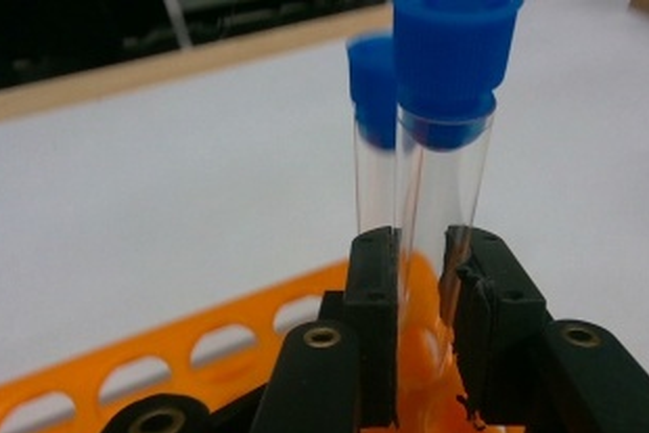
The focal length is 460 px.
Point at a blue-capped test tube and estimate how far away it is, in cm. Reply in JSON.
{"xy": [453, 90], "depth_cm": 5.8}
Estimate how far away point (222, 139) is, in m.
0.273
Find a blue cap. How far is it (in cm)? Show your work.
Location: (369, 49)
Edge pixels: (369, 37), (376, 146)
Apparent span = sqrt((376 - 369)**2 + (146 - 37)**2) = 109 px
Physical span ~ 1.7 cm
Distance = focal length * physical span / apparent span = 460 * 1.7 / 109 = 7.2 cm
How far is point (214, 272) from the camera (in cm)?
20.1
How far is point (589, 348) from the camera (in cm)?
6.9
